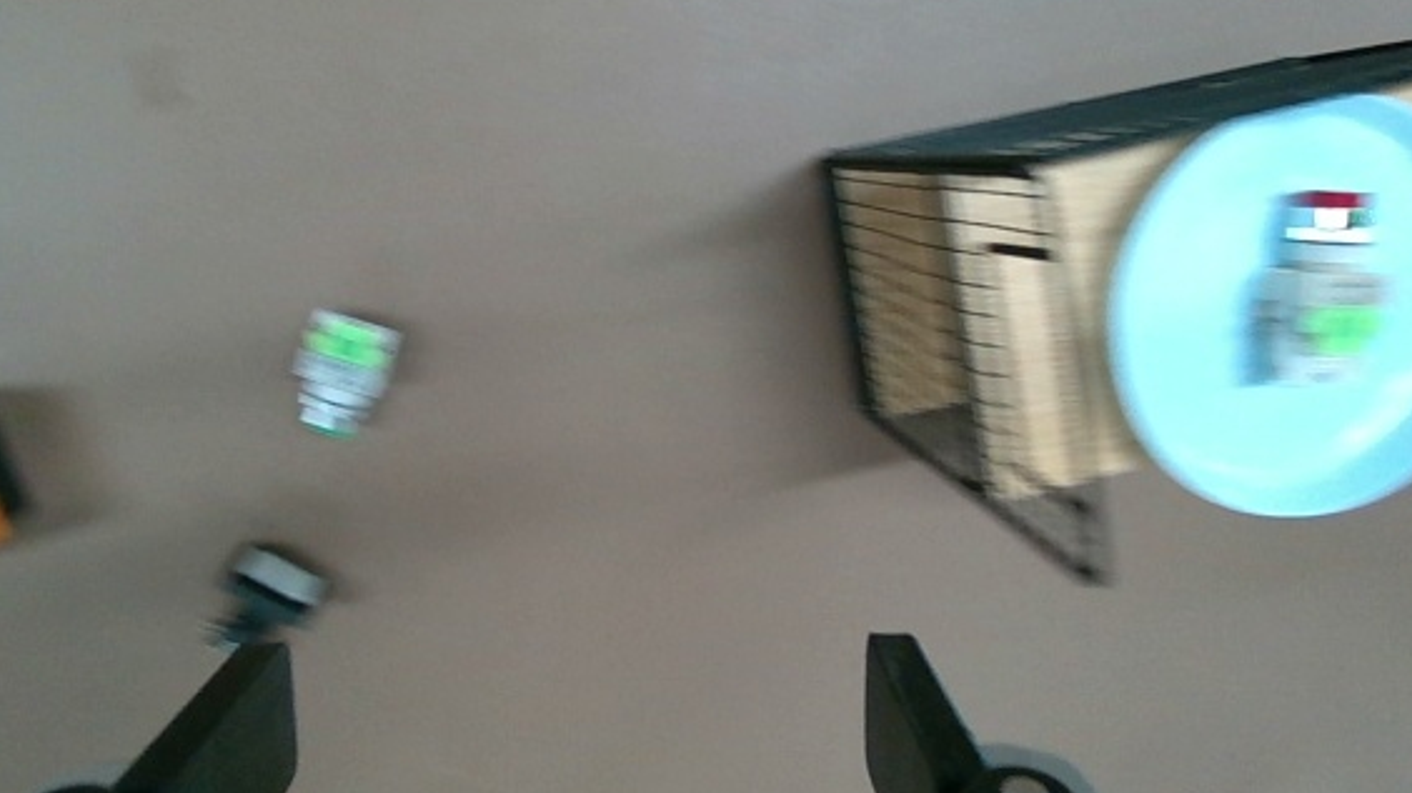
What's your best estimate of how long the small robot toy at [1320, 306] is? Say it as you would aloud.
eight centimetres
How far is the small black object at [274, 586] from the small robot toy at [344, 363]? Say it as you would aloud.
thirteen centimetres
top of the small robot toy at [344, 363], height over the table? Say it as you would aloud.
three centimetres
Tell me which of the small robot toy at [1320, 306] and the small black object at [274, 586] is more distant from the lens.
the small black object
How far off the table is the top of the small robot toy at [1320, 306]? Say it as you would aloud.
nineteen centimetres
